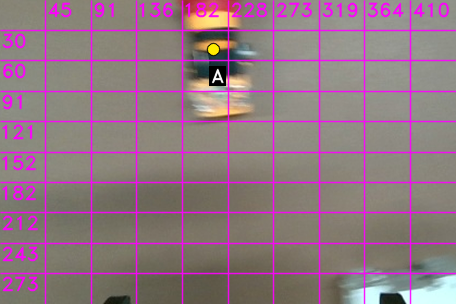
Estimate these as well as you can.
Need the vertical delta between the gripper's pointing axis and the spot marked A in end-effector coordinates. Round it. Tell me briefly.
Just 11 cm up.
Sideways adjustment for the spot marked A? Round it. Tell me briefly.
3 cm left, roughly.
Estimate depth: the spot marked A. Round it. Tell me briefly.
Estimated at 25 cm.
